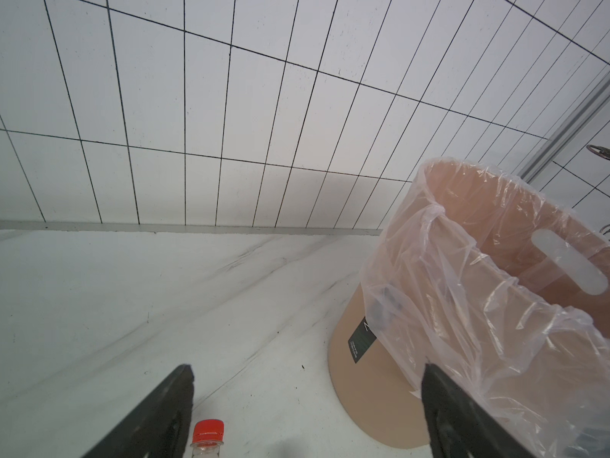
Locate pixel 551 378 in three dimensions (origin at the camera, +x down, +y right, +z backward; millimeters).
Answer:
(83, 145, -156)

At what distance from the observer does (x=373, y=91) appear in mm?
442

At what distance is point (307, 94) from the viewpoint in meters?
0.412

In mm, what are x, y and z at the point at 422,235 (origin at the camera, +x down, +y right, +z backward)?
(4, 87, -194)

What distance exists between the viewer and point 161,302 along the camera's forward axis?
36.4 cm

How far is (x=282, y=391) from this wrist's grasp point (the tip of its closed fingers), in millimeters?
286

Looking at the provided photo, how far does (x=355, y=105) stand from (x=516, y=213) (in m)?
0.281

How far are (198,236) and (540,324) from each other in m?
0.458

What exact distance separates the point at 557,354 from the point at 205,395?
0.330 metres

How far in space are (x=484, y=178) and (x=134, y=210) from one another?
54.1cm

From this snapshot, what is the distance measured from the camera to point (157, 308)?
356 millimetres

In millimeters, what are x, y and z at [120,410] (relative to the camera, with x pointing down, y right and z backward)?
(184, -201, -270)

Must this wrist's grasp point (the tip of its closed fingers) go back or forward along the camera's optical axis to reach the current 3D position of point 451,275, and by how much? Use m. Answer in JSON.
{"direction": "forward", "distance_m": 0.083}

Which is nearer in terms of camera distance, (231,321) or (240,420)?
(240,420)

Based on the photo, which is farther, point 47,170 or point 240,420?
point 47,170

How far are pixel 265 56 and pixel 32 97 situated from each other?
299mm

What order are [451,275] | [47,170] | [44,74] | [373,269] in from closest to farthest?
[451,275]
[373,269]
[44,74]
[47,170]

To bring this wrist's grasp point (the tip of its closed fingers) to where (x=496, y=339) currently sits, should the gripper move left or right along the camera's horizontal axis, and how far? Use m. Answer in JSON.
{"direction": "right", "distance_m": 0.121}

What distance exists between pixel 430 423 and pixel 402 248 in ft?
0.474

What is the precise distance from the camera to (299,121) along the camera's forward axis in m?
0.440

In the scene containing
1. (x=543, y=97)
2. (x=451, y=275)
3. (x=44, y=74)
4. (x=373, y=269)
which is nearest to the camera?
(x=451, y=275)

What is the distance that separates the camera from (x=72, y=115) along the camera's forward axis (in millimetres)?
334

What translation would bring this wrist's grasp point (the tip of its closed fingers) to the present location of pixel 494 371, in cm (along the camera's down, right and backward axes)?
(3.3, 12.1, -6.9)

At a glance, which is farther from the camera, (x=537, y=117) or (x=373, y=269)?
(x=537, y=117)

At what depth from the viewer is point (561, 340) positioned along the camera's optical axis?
152 millimetres

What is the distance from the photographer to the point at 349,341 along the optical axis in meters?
0.322

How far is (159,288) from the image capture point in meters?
0.376
